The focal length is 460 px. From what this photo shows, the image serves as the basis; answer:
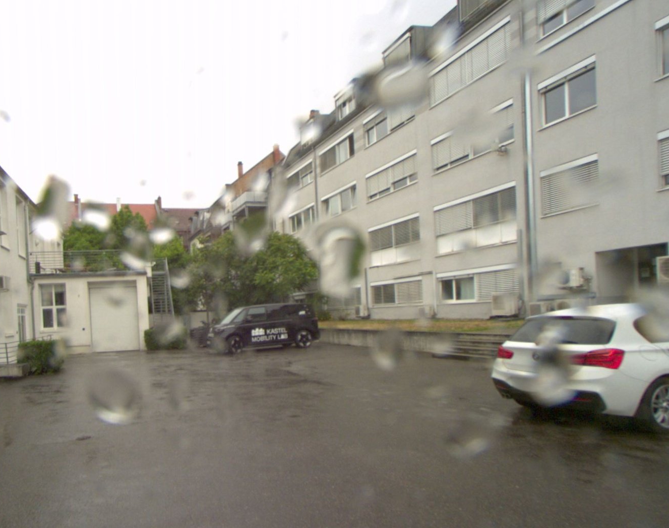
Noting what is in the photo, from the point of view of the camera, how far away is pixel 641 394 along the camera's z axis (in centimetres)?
573

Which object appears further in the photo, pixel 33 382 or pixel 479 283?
pixel 479 283

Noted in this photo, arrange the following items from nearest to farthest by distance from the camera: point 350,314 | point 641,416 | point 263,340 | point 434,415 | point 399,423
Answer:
point 641,416
point 399,423
point 434,415
point 263,340
point 350,314

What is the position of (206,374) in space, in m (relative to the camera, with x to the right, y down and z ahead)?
(-3.53, 3.02, 12.07)

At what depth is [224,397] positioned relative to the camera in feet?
28.7

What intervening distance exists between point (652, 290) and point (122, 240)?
1825 inches

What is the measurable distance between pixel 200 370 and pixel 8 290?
8708 mm

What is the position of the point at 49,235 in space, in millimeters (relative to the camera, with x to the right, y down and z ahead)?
(-17236, -1963, 25199)

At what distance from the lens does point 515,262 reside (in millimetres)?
19859

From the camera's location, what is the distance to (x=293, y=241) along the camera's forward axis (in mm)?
31222

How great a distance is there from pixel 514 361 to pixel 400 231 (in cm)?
1941

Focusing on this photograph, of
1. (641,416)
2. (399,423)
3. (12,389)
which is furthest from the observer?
(12,389)

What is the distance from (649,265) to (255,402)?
15.4 metres

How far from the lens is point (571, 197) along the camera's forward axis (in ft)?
59.7

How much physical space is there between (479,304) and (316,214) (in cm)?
1503

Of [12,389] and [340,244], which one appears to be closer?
[12,389]

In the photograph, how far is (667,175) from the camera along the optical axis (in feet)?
52.2

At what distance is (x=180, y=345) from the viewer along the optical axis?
20520 millimetres

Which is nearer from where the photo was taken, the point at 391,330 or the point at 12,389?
the point at 12,389

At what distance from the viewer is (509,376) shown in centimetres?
670

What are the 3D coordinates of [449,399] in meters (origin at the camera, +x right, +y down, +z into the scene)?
(1.90, 2.41, 8.68)

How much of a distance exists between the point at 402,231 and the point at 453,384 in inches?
776

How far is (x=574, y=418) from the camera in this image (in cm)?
585
